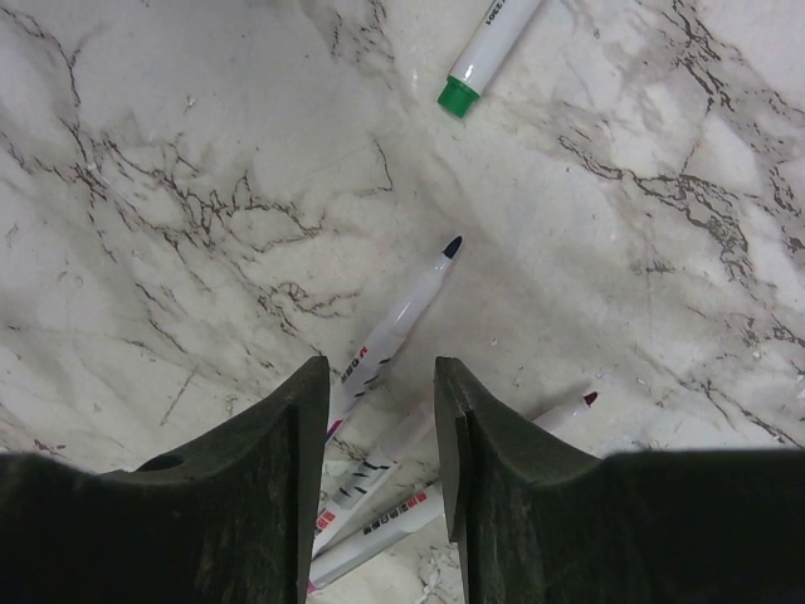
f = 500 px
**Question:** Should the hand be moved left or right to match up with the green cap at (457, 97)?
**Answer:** right

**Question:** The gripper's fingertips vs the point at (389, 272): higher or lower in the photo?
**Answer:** lower

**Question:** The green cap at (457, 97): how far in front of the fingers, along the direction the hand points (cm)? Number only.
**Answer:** 4.7

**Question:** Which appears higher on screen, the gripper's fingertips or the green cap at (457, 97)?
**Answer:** the green cap at (457, 97)

